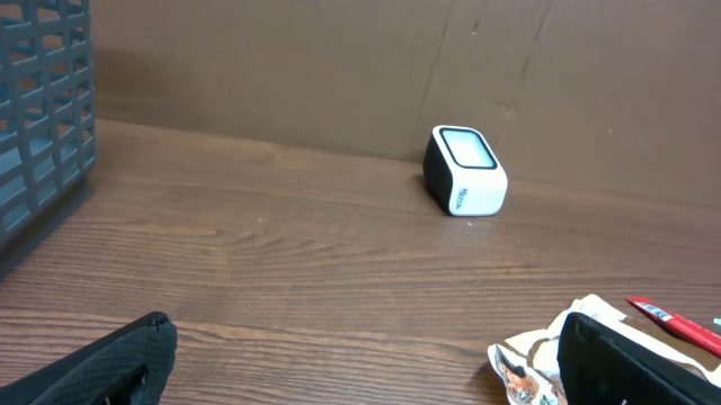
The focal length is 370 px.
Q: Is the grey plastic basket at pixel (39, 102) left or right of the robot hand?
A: left
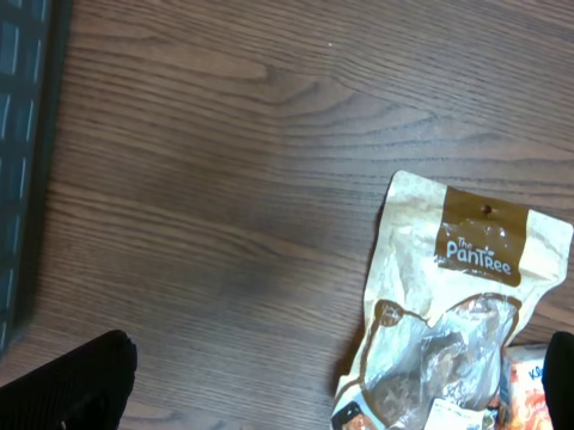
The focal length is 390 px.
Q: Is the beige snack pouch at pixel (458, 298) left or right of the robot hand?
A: right
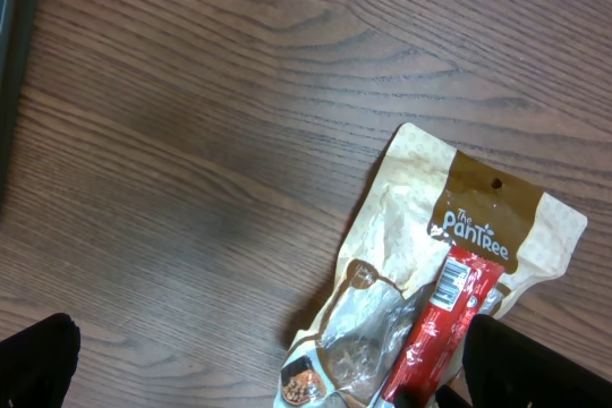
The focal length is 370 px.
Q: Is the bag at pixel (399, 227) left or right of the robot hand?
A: right
